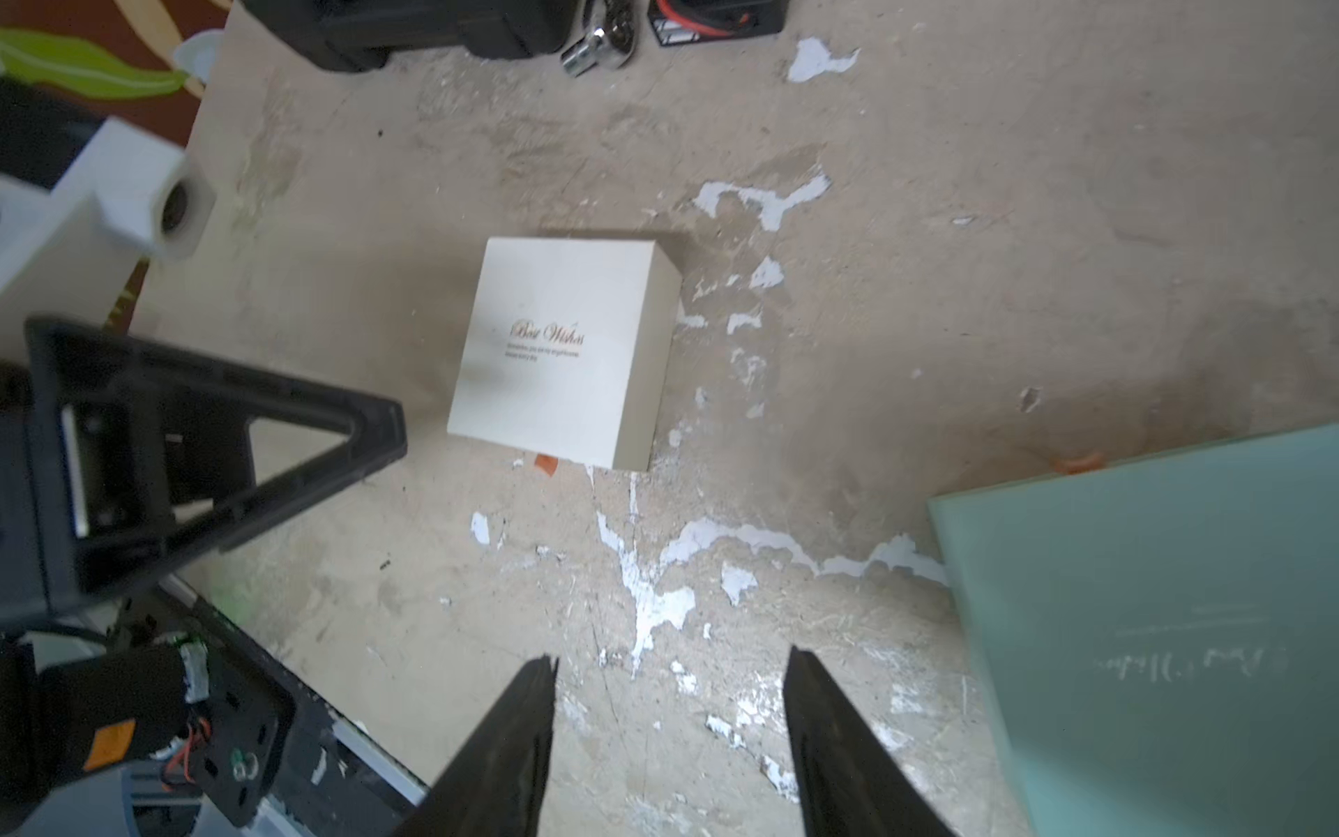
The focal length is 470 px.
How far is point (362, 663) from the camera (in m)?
0.273
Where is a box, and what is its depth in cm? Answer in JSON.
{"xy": [569, 335], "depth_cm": 20.6}
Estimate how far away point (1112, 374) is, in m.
0.164
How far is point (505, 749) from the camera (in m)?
0.069
